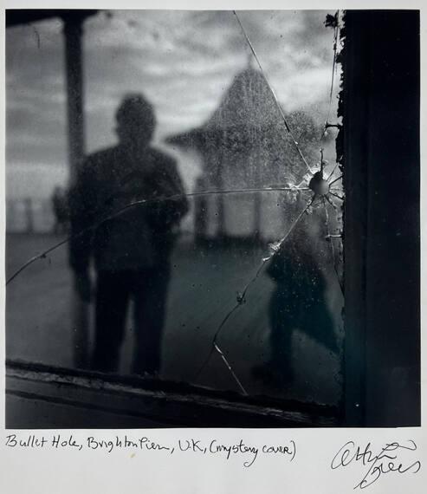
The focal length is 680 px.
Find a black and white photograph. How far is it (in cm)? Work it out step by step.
Position in the image: (212, 217)
Edges: (167, 9), (257, 425)
Apparent size = sqrt((257 - 167)^2 + (425 - 9)^2) = 426 px
Real size: about 27.5 cm
Distance from the camera = focal length * real size / apparent size = 680 * 27.5 / 426 = 43.9 cm
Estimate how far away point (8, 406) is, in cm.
43.9
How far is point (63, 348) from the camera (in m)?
0.454
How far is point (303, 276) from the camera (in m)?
0.441
